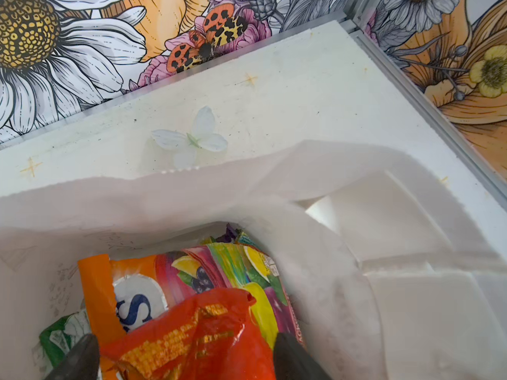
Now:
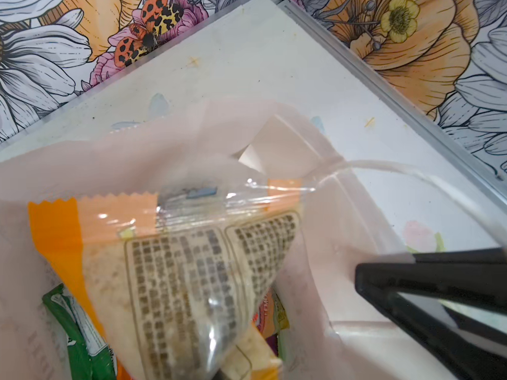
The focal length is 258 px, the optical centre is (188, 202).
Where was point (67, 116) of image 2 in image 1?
[109, 113]
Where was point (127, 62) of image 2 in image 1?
[179, 69]
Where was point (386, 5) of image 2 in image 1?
[481, 53]
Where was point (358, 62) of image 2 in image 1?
[433, 110]
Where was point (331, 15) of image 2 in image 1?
[408, 54]
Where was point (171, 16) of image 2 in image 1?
[233, 29]
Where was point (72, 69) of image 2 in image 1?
[122, 67]
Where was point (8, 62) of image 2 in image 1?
[62, 50]
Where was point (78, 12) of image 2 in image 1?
[141, 10]
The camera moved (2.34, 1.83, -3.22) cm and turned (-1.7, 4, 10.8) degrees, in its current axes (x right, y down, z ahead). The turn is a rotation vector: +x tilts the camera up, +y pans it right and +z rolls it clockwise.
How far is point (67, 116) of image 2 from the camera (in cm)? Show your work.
Same point in image 1: (109, 113)
Lens distortion: small, but non-square pixels can throw off triangulation
Depth by eye ≈ 44.2 cm
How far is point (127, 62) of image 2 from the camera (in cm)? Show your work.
Same point in image 1: (179, 69)
Lens distortion: small, but non-square pixels can throw off triangulation
Depth by eye ≈ 49.0 cm
